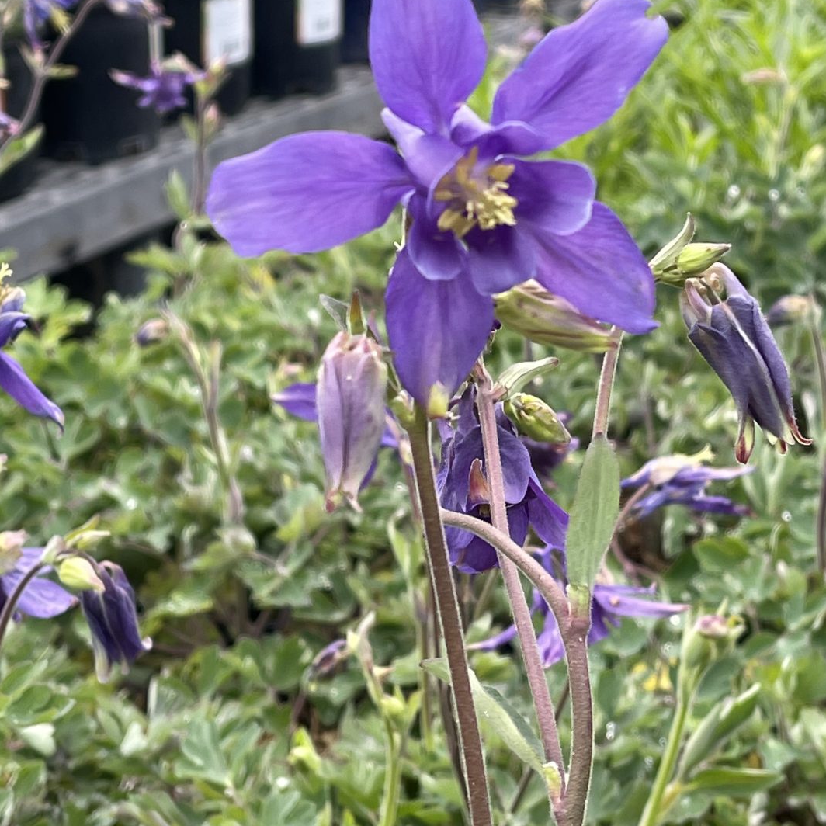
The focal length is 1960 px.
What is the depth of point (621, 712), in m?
0.450
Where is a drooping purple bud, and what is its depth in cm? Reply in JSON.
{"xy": [740, 356], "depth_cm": 28.6}
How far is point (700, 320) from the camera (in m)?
0.287
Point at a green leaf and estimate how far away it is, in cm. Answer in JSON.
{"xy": [592, 513], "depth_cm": 27.7}
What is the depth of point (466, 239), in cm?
26.5
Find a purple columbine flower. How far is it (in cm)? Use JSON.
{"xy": [461, 171], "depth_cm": 26.8}
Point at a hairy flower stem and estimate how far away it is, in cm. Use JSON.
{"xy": [513, 576], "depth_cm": 30.1}
